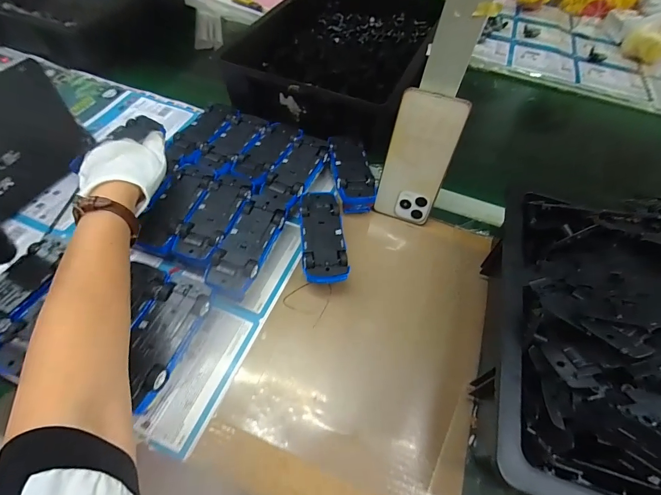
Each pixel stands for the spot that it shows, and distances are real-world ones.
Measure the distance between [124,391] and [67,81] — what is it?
63.6cm

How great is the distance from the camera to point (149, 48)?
0.706m

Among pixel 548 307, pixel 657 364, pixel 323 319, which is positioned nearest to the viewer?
pixel 657 364

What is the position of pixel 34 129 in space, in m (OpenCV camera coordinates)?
(-0.371, -0.149, 0.426)

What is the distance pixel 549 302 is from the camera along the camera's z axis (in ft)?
0.975

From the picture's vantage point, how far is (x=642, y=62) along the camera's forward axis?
0.818 metres

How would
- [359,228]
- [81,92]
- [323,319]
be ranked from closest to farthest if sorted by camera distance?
[323,319] < [359,228] < [81,92]

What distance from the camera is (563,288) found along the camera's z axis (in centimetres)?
29.7

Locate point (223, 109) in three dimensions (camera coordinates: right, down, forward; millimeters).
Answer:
(-167, -215, 529)

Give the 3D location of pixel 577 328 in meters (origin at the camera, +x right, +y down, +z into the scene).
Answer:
(0.191, 0.063, 0.264)

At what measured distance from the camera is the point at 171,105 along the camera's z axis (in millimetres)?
598

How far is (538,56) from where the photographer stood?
2.618 feet

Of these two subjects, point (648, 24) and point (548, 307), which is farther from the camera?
point (648, 24)

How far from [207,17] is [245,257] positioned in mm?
691

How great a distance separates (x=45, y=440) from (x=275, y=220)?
276 mm

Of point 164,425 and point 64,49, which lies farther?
point 64,49

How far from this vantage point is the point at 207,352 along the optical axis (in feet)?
1.173

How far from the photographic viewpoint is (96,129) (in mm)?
545

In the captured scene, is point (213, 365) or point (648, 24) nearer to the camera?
point (213, 365)

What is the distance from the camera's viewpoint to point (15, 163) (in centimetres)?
42.0

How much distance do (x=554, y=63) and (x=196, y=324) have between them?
0.939 m

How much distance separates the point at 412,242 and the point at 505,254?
0.404 feet

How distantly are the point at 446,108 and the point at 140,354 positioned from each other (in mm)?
400
